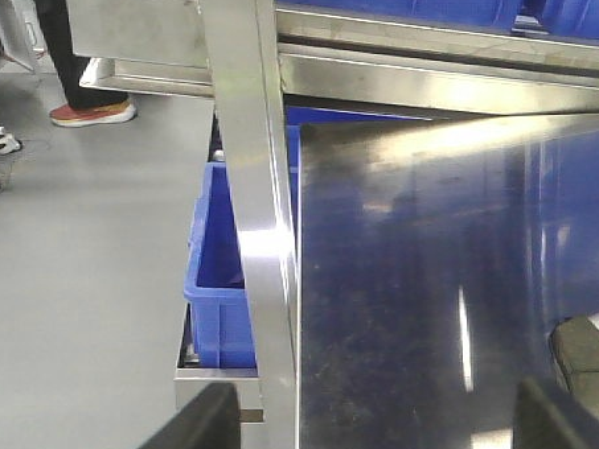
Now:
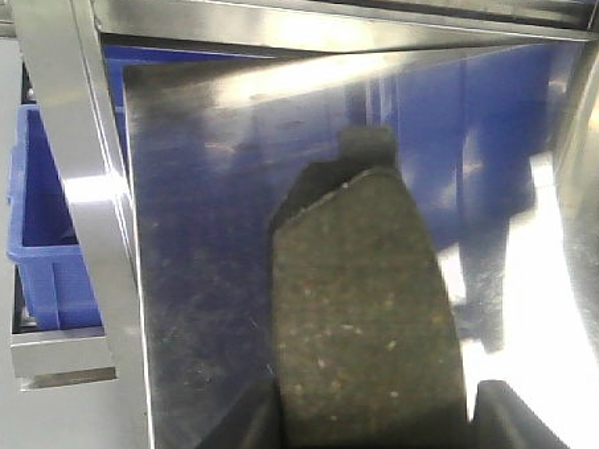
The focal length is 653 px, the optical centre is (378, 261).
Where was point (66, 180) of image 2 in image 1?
[241, 231]
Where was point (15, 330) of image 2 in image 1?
[179, 365]
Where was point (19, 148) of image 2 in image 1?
[202, 199]
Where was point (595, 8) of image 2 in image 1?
out of view
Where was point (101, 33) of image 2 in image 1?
[284, 94]
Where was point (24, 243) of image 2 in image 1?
[198, 284]
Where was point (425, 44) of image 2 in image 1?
[592, 107]
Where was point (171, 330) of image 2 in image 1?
[323, 367]
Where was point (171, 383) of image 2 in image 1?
[319, 418]
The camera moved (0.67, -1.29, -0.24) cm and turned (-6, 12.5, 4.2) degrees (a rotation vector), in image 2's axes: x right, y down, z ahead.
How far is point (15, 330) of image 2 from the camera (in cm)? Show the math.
In image 1: (179, 365)
Lens distortion: small
Without the rotation = (179, 365) rotated by (6, -12.5, -4.2) degrees = (20, 323)
Disparity in y = 323 - 330 = -7 px, too small to triangulate
Estimated depth: about 101.9 cm
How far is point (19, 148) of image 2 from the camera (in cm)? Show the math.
In image 1: (202, 199)
Lens distortion: small
Without the rotation = (202, 199) rotated by (6, -12.5, -4.2) degrees = (25, 140)
Disparity in y = 140 - 148 = -8 px, too small to triangulate
Estimated depth: about 98.8 cm
